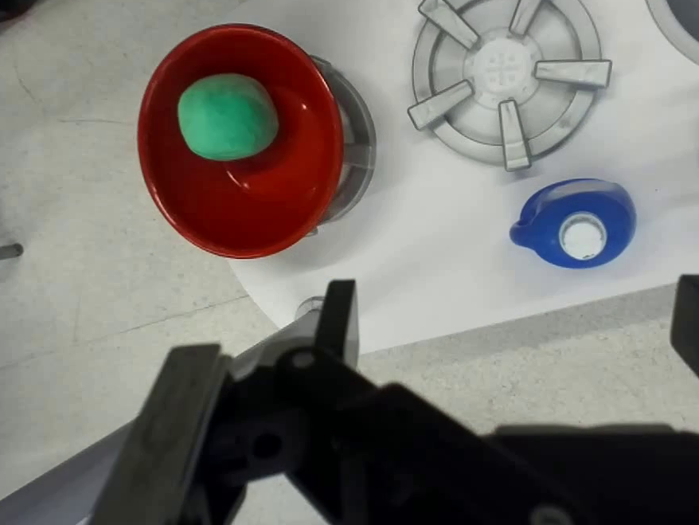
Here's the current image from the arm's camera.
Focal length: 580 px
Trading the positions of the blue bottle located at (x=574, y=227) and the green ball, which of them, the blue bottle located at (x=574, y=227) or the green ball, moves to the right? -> the green ball
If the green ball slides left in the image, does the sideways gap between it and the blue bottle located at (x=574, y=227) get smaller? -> no
